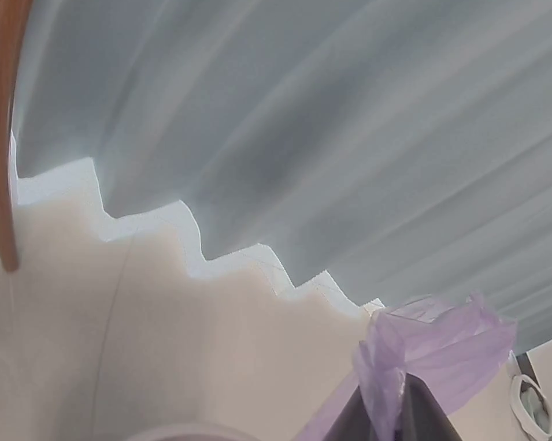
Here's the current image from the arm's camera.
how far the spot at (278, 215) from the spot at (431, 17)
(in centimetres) 39.7 centimetres.
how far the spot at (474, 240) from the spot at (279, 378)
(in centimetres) 50.5 centimetres.
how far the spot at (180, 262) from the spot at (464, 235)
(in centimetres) 58.3 centimetres.
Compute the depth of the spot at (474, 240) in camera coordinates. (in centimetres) 54.3 centimetres.
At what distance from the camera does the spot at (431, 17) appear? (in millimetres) 263 millimetres.
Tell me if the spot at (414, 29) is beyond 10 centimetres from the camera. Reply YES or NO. YES.
